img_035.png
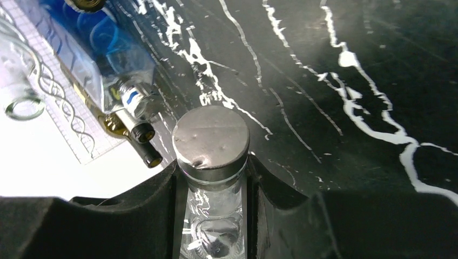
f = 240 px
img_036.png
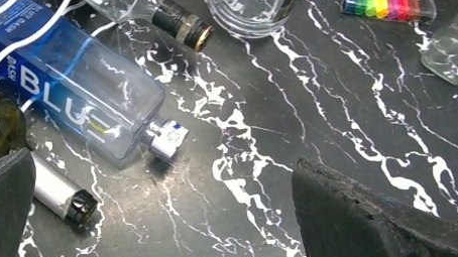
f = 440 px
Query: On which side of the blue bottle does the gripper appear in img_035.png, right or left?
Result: Right.
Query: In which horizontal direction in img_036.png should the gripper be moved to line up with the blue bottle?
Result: Left.
